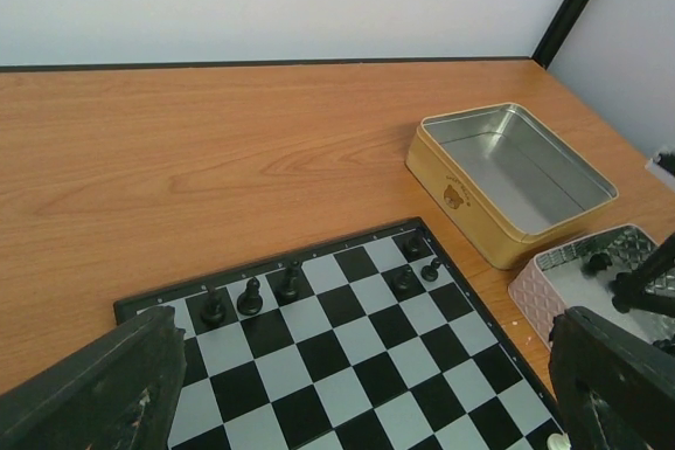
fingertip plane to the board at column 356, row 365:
173 mm
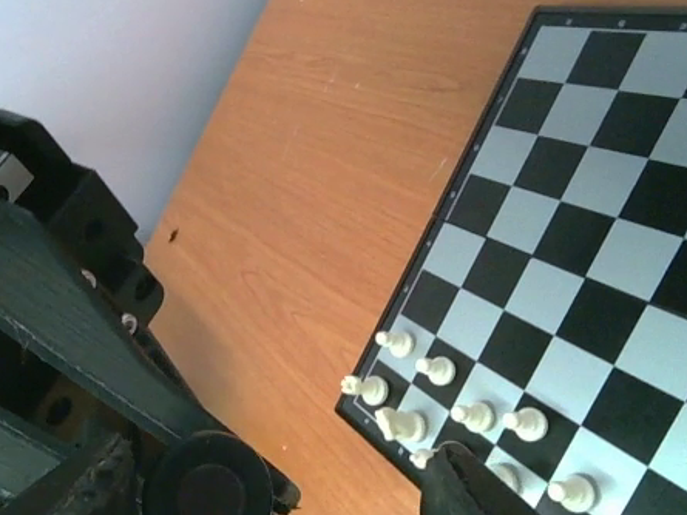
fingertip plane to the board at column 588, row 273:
189 mm
